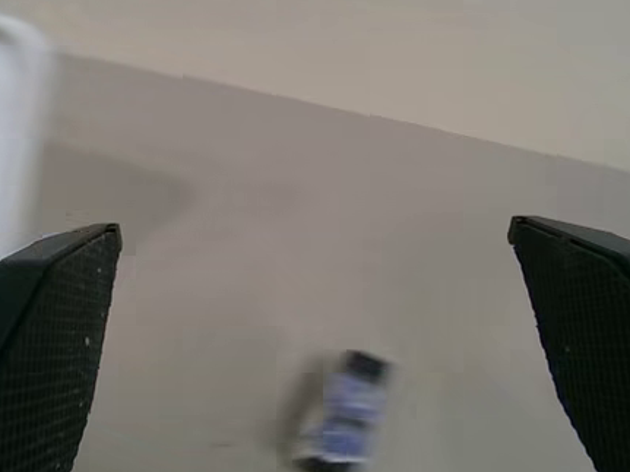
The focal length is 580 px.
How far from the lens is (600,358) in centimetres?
8.1

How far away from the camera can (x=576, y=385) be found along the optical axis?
8.7 centimetres

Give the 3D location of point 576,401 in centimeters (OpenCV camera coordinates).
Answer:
(3.7, 2.4, 8.7)

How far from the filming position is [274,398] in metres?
0.178

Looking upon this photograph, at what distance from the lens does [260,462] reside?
0.167m

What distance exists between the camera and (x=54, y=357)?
7.1cm

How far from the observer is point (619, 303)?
0.077 meters

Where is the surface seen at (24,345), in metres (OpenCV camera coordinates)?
(-0.033, 0.012, 0.063)

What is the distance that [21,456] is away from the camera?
0.207 ft

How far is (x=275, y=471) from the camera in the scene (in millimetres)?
166

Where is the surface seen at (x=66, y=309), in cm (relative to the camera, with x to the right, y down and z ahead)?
(-3.3, 1.0, 7.5)

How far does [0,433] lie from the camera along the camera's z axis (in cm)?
5.9
